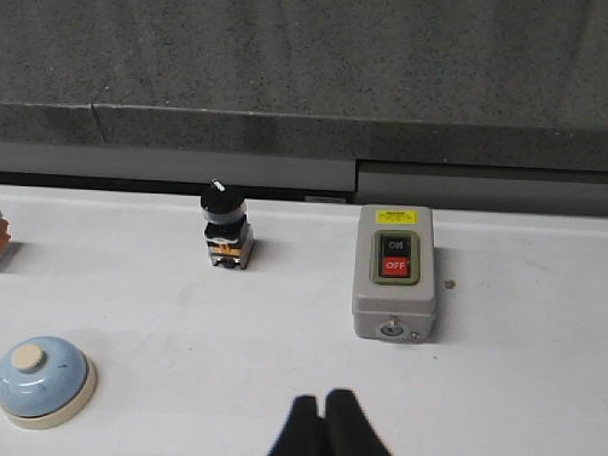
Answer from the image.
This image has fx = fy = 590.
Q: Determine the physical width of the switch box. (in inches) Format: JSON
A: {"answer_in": 2.2}
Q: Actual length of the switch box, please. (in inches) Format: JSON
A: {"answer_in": 4.2}
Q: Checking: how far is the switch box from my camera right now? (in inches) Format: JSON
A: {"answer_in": 16.4}
